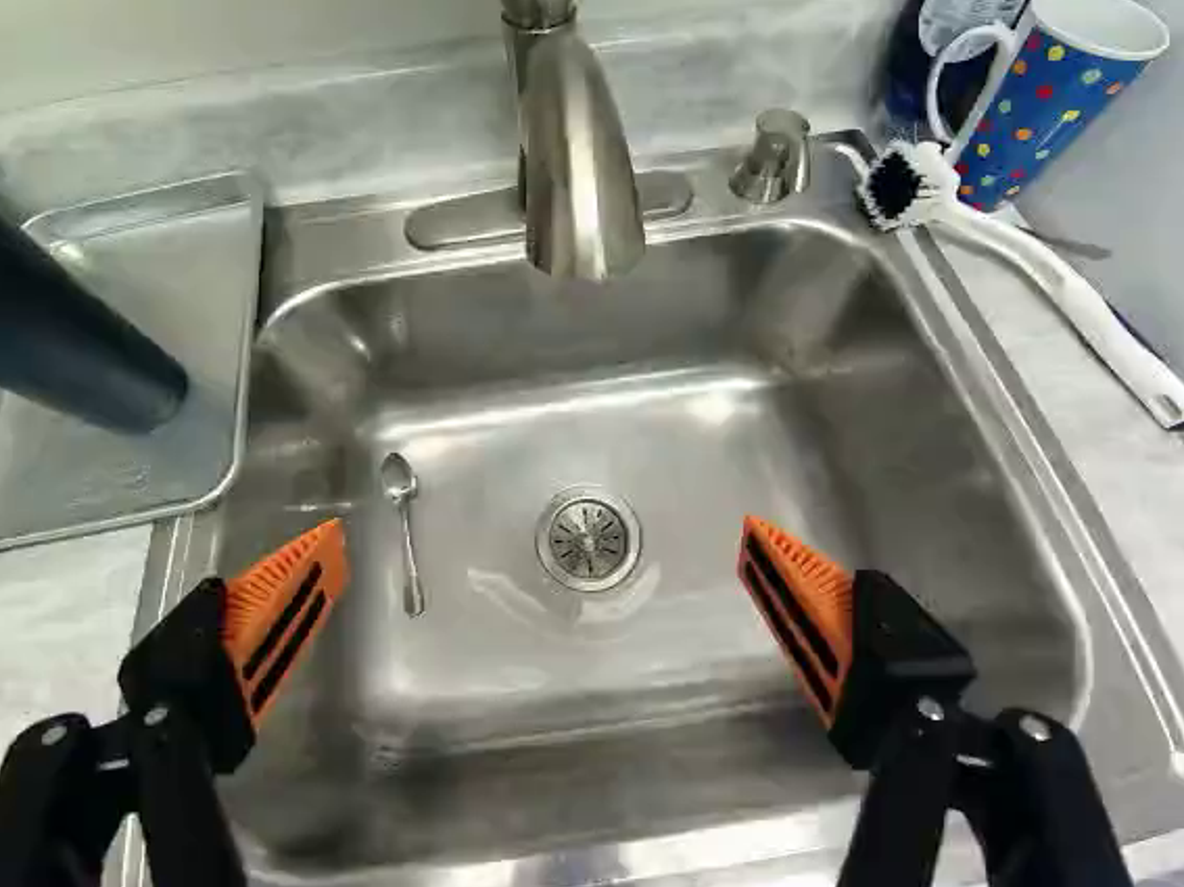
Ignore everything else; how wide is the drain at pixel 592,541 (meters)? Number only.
0.109

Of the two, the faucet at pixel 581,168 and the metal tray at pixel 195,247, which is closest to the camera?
faucet

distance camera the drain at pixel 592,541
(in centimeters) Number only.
54.0

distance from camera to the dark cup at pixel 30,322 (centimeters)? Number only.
27.0

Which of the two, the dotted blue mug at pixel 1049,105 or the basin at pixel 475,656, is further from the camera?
basin

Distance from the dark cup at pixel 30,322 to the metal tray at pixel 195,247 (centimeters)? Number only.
21.4

